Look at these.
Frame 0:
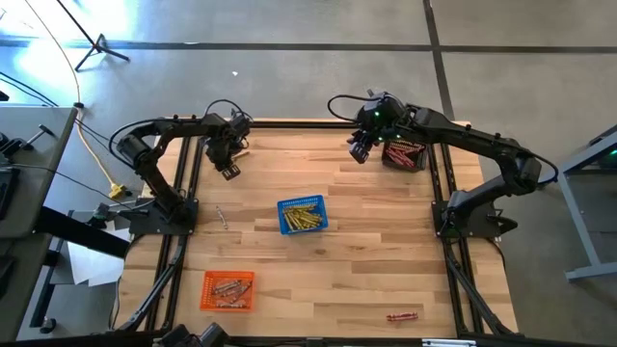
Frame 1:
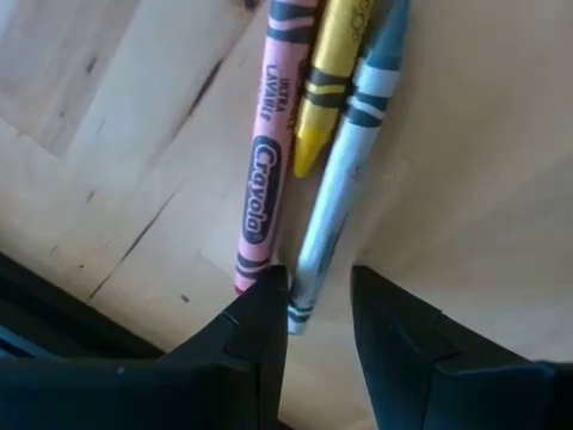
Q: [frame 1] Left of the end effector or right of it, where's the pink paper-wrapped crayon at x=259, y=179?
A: left
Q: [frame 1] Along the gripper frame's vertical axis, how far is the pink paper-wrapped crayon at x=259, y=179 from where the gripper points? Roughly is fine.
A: up: 33 mm
